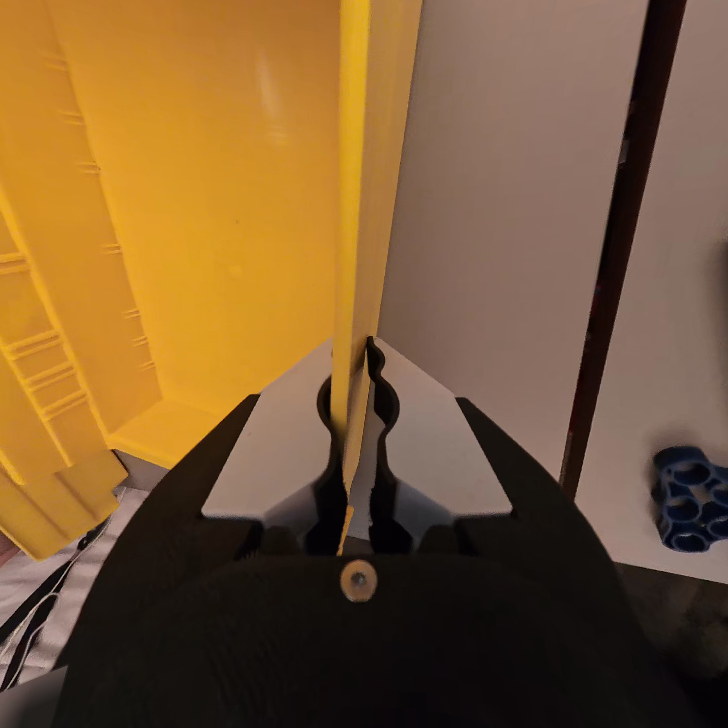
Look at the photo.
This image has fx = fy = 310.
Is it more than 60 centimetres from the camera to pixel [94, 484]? No
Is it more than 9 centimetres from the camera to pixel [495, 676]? No
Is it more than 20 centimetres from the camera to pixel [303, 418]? No
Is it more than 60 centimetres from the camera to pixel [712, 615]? Yes
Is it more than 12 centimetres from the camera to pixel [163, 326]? Yes
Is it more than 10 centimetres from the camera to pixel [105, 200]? Yes
